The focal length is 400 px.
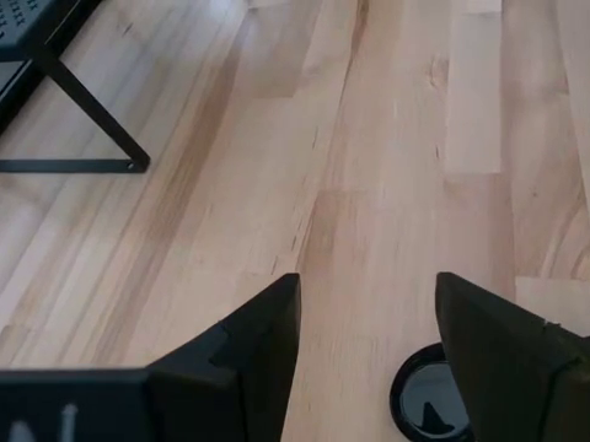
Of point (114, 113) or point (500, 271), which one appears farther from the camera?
point (114, 113)

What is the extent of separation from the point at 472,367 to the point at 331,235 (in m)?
0.21

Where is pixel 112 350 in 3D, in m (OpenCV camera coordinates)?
(-0.127, 0.091, 0.290)

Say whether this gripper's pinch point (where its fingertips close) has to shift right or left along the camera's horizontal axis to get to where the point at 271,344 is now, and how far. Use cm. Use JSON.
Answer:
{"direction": "left", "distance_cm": 2.6}

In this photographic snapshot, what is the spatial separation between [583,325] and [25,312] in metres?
0.39

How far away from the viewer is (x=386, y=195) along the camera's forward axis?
0.950 feet

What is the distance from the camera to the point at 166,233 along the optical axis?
0.33 meters

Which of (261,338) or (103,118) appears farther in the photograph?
(103,118)

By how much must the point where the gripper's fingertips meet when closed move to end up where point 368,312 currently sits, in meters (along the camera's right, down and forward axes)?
(0.026, 0.038, 0.141)

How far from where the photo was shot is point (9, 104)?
490mm

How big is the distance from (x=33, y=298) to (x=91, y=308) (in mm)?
59

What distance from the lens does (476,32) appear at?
0.35 meters

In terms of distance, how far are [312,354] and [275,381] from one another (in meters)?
0.18

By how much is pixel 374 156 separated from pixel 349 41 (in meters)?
0.15

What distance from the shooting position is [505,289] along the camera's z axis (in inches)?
9.07

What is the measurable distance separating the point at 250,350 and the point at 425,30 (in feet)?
1.28

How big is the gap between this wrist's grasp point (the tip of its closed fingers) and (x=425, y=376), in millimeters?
136

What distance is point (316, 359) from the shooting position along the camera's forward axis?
244 mm

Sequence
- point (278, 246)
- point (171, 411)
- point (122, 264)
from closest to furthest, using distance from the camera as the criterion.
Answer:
point (171, 411), point (278, 246), point (122, 264)

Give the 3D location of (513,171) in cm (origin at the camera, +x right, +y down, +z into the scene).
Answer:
(15.5, -3.6, 26.9)

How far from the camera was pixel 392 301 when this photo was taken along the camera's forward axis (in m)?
0.25

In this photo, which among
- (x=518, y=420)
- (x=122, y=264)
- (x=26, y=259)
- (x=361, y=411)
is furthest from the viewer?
(x=26, y=259)

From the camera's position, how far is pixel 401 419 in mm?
208

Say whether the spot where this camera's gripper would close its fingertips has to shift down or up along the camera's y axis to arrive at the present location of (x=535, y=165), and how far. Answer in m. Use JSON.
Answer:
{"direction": "up", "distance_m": 0.060}

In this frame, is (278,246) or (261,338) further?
(278,246)

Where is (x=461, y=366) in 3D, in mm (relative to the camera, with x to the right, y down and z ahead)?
(38, 33, 86)

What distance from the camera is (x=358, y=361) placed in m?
0.24
